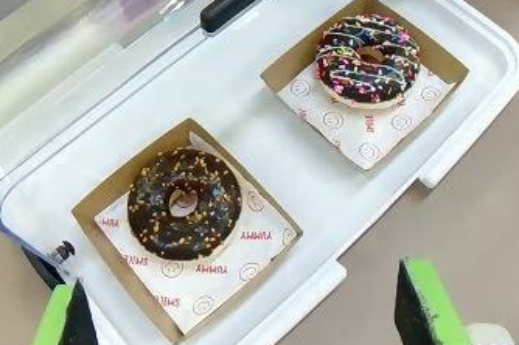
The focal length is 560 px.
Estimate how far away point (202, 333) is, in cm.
41.2
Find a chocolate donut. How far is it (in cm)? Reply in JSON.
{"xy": [188, 236], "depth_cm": 42.6}
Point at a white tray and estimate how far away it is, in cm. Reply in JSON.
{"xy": [205, 80], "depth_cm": 52.8}
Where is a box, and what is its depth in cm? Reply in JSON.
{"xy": [115, 185], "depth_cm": 46.3}
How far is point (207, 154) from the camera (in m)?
0.452
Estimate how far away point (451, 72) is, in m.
0.487
